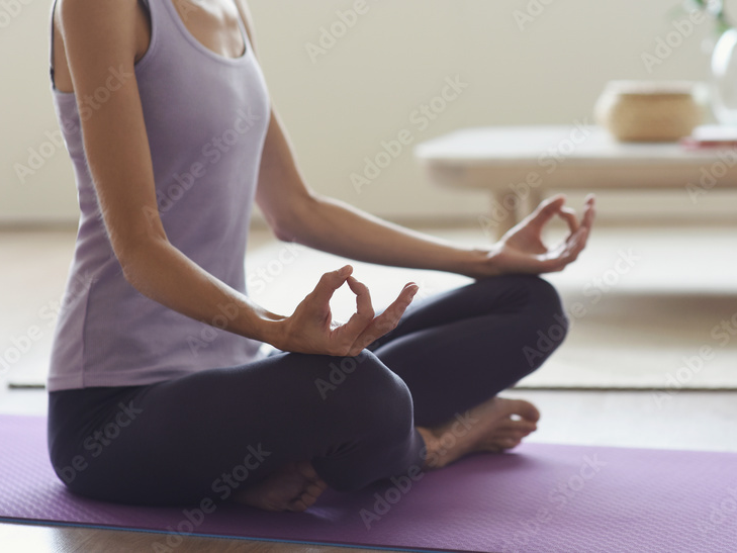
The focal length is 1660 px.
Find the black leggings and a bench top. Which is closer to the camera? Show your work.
Black leggings: at (307, 404), depth ≈ 193.1 cm
Bench top: at (637, 161), depth ≈ 309.5 cm
Comparison: 193.1 < 309.5
Closer to the camera: black leggings
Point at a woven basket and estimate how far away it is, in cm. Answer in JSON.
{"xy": [648, 110], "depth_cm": 332.6}
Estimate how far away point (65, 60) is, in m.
1.95
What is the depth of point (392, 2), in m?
4.46
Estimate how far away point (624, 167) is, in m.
3.11
